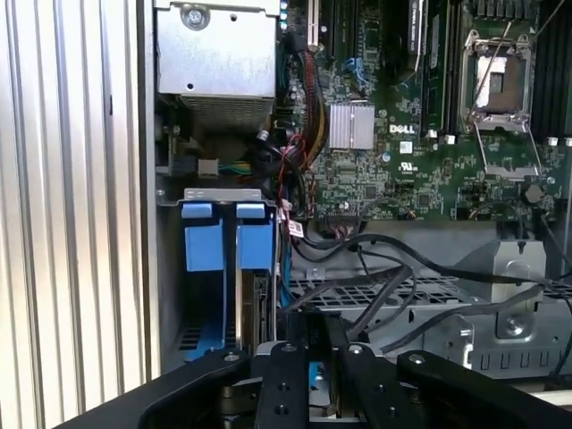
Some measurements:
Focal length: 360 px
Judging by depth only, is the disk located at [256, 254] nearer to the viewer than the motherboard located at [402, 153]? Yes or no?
Yes

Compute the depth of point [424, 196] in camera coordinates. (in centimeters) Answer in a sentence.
The estimated depth of point [424, 196] from the camera is 36.4 cm.

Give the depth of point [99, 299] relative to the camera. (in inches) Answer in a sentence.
Relative to the camera, point [99, 299] sits at a depth of 13.9 in.

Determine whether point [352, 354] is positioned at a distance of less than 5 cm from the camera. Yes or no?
No

